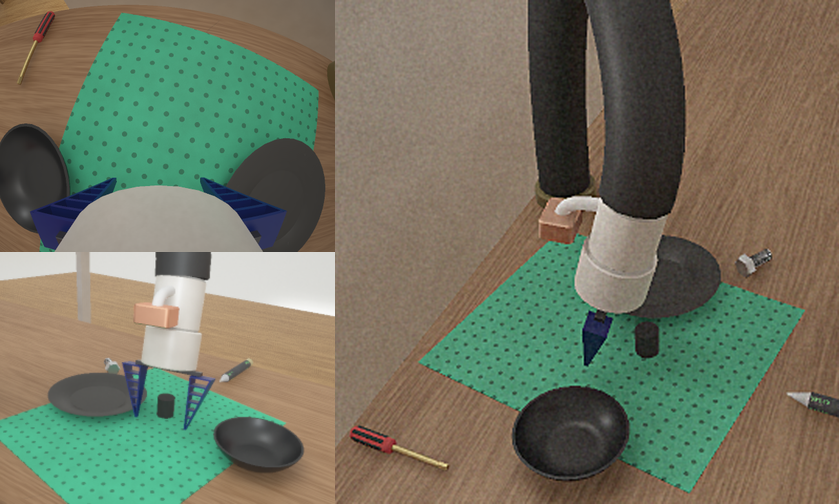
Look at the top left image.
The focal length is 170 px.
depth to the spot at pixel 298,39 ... 44 centimeters.
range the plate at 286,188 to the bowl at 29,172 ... 30 centimeters.
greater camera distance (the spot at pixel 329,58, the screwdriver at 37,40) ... The spot at pixel 329,58.
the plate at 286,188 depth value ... 16 centimeters.
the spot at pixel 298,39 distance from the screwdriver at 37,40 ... 73 centimeters.
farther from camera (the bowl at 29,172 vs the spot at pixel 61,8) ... The spot at pixel 61,8.
